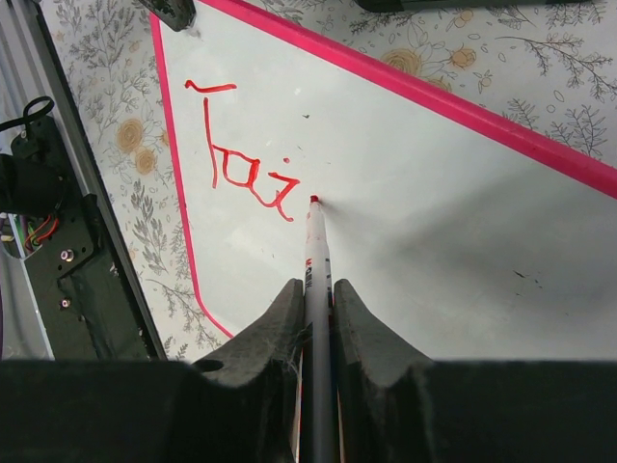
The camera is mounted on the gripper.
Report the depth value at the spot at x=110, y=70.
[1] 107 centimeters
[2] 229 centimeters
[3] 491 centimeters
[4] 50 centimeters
4
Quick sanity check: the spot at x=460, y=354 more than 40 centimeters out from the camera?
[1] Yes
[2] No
2
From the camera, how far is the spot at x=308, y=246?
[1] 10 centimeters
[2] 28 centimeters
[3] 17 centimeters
3
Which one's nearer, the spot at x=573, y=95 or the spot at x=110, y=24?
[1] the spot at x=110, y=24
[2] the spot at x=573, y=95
2
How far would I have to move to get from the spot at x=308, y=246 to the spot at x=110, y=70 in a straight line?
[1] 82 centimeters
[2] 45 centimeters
2
